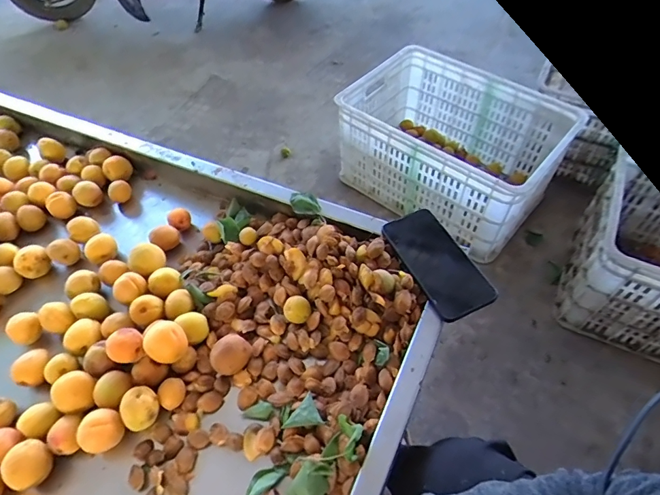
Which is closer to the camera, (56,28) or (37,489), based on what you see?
(37,489)

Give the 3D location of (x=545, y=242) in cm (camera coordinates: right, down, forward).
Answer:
(60.2, -1.4, 119.8)

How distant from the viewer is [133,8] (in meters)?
1.664

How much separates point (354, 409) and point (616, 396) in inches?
30.70

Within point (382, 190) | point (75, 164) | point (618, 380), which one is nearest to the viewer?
point (75, 164)

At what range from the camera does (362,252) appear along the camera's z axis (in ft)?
1.876

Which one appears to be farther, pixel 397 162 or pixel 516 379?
pixel 397 162

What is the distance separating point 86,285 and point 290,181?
0.780 m

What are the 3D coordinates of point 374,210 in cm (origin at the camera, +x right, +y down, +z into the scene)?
(13.8, -11.5, 132.5)

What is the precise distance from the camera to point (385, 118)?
134.7cm

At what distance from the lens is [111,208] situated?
733mm

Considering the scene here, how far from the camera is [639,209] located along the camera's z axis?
1.138m

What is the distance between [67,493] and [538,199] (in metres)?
1.200

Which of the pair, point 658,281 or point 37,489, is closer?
point 37,489

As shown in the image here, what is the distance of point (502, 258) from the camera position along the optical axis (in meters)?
1.180

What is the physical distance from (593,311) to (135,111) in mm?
1577

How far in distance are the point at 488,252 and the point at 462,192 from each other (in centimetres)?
19.4

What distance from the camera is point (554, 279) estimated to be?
3.581 feet

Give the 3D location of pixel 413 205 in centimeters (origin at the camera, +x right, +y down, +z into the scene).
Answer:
(23.5, -11.8, 121.1)

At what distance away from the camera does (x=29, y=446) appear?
46.7 centimetres

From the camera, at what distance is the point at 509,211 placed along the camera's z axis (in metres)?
0.998

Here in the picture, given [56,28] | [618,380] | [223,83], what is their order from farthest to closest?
[56,28], [223,83], [618,380]

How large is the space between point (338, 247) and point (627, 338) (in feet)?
2.579
